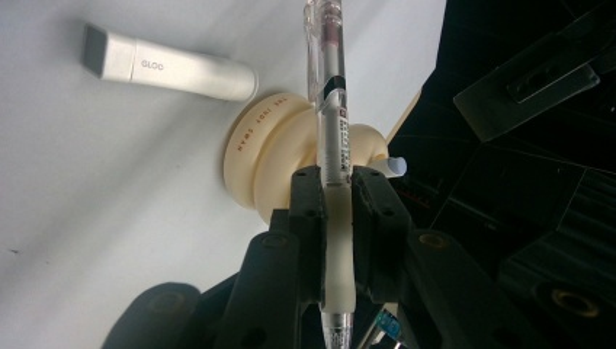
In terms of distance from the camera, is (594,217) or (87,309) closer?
(87,309)

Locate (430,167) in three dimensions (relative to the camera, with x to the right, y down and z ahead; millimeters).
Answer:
(577, -28, 1476)

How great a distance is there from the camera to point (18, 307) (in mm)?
169

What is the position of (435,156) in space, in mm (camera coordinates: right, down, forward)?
(600, -83, 1482)

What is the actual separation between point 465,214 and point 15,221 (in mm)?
1695

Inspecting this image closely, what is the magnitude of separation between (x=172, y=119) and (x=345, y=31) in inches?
7.30

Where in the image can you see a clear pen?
(330,93)

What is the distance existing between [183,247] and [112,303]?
0.195ft

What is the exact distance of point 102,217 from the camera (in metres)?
0.183

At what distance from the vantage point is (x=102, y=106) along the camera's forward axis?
0.155 meters

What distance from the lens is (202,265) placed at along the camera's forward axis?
288 millimetres

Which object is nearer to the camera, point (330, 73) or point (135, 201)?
point (330, 73)

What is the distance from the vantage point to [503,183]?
148.8 centimetres

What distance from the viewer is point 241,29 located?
0.200 metres

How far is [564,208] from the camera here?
1368 mm

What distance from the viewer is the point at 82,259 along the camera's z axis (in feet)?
0.609

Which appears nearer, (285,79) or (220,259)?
(285,79)

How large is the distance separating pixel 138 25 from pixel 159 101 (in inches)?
1.60
